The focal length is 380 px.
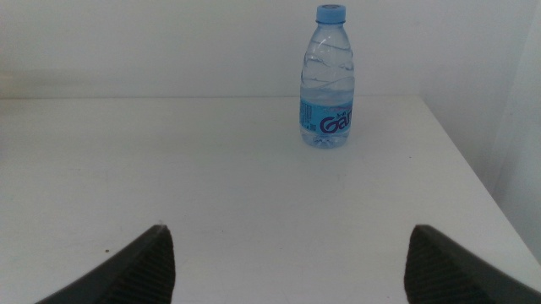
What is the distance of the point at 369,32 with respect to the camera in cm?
56.8

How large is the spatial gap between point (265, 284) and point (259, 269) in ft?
0.05

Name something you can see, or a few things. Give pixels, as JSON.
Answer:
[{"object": "water bottle", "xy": [327, 78]}]

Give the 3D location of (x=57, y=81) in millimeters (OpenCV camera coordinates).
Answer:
(-337, -118, 623)

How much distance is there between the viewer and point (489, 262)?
31.4cm

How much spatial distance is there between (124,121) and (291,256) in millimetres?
353

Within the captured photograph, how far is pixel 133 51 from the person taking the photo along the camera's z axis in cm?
59.2

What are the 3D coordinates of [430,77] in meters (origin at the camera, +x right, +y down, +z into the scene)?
(0.260, -0.120, 0.602)

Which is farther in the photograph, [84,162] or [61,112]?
[61,112]

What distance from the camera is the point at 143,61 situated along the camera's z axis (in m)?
0.60

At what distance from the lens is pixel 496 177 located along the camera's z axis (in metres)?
0.63

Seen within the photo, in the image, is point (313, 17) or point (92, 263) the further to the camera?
point (313, 17)

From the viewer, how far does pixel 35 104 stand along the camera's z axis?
61.9cm

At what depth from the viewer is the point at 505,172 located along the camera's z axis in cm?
61.0

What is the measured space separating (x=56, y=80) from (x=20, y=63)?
5.7 centimetres

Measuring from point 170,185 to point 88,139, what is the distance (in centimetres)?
17.0

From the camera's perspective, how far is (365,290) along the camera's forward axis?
0.29 metres

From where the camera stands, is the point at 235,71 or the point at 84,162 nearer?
the point at 84,162
